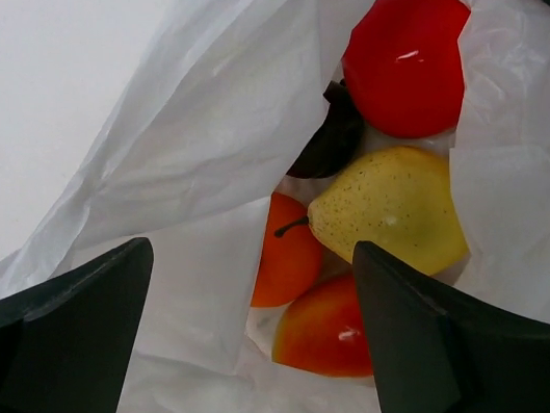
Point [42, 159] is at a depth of 356 millimetres.
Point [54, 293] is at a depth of 92 millimetres.
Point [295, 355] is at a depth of 235 millimetres.
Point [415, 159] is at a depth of 205 millimetres.
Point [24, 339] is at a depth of 73 millimetres.
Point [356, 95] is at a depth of 209 millimetres.
